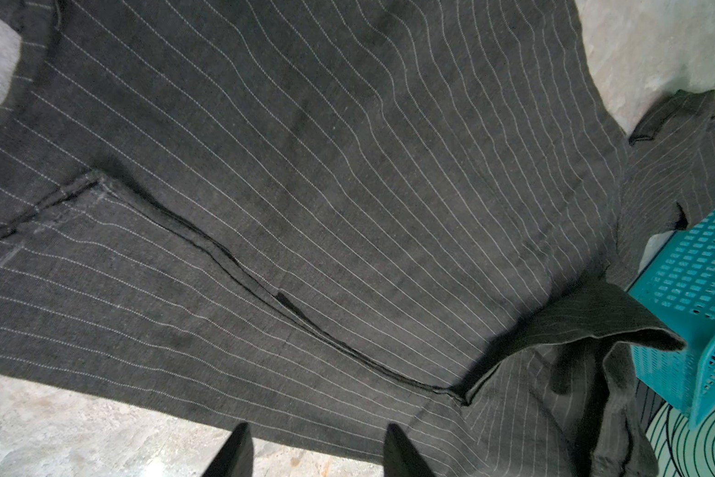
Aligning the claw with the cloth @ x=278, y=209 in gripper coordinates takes 2.0 centimetres to the left and 3.1 centimetres up.
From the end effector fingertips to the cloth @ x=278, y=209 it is 11.9 centimetres.
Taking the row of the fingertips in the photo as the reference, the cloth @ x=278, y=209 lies above it.
